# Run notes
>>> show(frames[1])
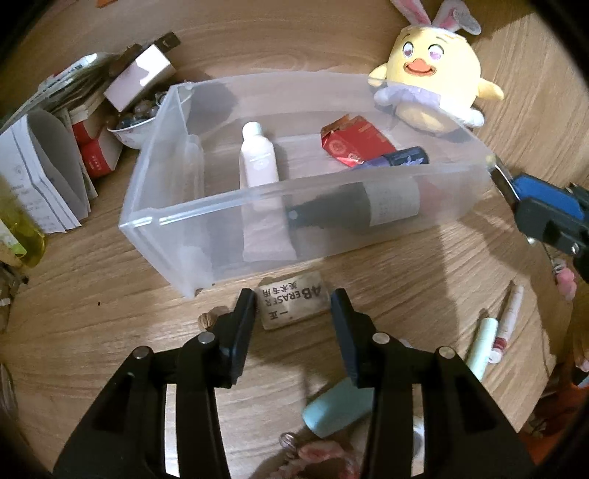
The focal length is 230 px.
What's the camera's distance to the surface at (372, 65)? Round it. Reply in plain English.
Roughly 0.28 meters.

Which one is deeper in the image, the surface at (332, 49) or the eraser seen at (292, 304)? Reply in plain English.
The surface at (332, 49) is further away.

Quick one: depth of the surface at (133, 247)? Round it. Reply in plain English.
That's 0.15 meters.

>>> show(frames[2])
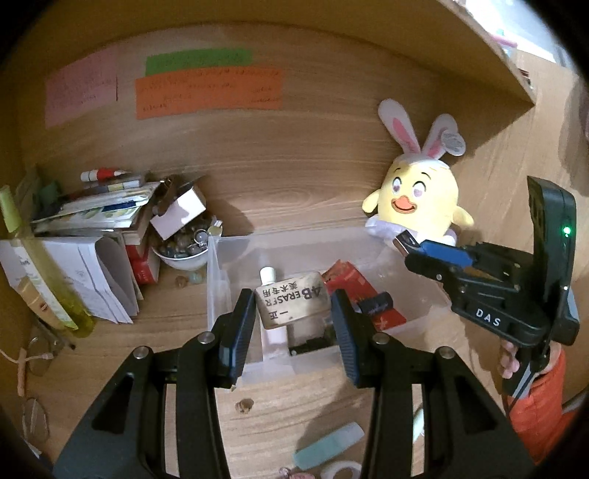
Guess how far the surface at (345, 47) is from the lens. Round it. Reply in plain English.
It's 0.24 meters away.

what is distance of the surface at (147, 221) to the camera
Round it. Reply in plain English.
The camera is 0.25 meters from the surface at (147, 221).

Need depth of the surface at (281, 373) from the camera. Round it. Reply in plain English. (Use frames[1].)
0.11 meters.

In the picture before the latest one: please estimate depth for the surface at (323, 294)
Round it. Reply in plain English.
Close to 0.13 meters.

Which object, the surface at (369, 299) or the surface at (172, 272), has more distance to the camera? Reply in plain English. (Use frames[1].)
The surface at (369, 299) is the farther one.

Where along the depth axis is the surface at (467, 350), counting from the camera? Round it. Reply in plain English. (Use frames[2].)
0.23 meters, roughly.

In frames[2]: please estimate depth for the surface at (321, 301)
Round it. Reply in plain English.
Looks like 0.12 meters.

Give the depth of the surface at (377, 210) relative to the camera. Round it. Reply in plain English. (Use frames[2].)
Roughly 0.44 meters from the viewpoint.

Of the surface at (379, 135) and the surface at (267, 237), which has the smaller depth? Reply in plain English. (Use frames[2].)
I'd say the surface at (267, 237).

